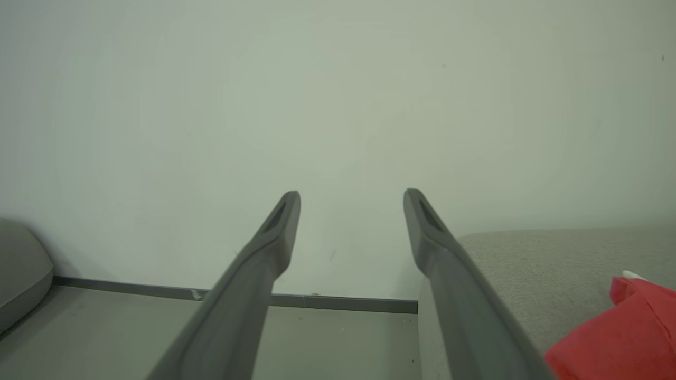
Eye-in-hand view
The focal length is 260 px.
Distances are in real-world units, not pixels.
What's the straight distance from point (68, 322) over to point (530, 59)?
approx. 52.8 inches

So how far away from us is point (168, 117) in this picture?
approx. 21.7 inches

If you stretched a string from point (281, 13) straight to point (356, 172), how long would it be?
approx. 12.1 inches

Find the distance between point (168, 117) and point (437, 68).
approx. 21.3 inches

